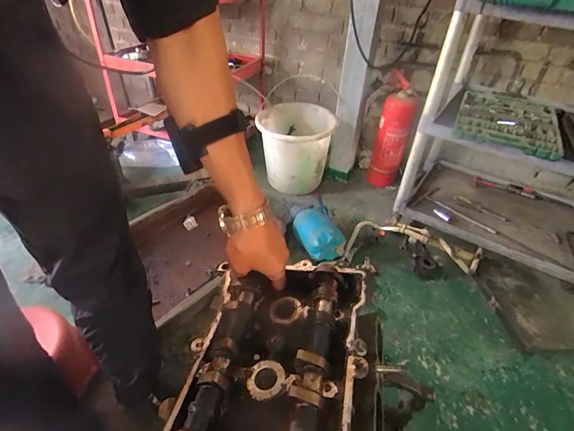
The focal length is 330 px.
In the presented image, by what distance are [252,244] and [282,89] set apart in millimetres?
1368

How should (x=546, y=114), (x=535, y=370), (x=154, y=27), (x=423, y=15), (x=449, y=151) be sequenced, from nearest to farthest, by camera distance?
(x=154, y=27), (x=535, y=370), (x=546, y=114), (x=423, y=15), (x=449, y=151)

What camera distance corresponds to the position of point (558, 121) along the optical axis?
1.03m

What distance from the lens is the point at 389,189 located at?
58.77 inches

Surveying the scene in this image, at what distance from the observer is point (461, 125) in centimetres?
99.4

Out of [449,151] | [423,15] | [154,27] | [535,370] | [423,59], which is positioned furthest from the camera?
[449,151]

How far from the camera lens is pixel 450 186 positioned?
1.35 metres

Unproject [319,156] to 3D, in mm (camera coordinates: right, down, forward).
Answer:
(130, -243, 1359)

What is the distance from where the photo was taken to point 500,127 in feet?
3.17

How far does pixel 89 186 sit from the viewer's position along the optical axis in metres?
0.47

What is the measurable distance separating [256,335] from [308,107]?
4.274 feet

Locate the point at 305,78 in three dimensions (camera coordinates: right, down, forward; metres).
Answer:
(0.079, -0.615, 1.492)

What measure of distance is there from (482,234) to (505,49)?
67.4cm

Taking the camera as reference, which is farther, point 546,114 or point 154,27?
point 546,114

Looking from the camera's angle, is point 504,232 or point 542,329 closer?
point 542,329

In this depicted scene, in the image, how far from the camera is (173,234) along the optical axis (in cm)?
123.5

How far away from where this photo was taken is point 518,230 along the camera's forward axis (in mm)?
1159

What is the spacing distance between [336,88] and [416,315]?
92.4 cm

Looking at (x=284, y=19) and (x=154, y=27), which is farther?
(x=284, y=19)

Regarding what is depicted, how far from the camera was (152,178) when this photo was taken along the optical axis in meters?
1.47

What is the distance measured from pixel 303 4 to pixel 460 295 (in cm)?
127.4

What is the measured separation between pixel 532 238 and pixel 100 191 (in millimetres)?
1285

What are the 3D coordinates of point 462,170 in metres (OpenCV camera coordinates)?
(0.753, -0.193, 1.434)
